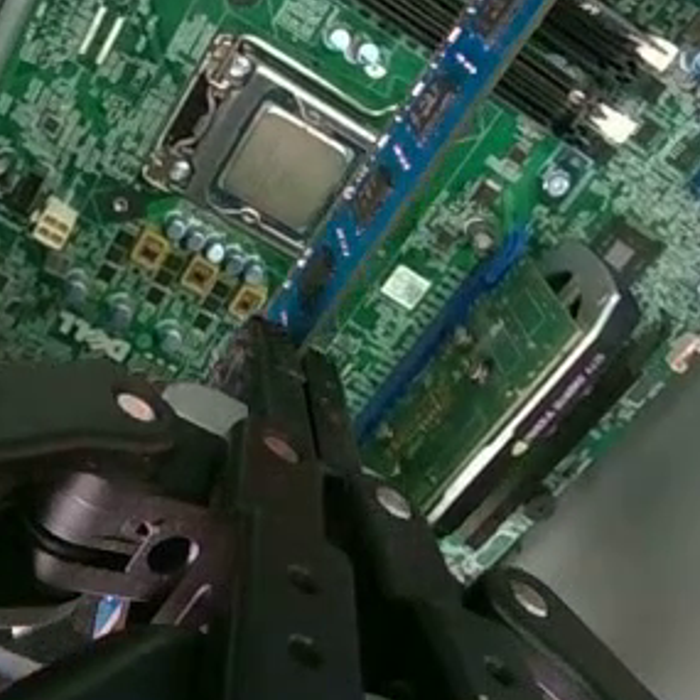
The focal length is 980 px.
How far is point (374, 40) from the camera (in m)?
0.283
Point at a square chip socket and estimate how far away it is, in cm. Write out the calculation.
Location: (261, 143)
Edge pixels: (226, 215), (304, 69)
Span in the image = √((304 − 226)² + (215 − 69)²) = 166 px
True span ≈ 4.8 cm
Distance from the camera = focal length × true span / span in the image = 980 × 4.8 / 166 = 28.3 cm
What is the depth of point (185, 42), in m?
0.284
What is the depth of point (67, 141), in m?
0.300
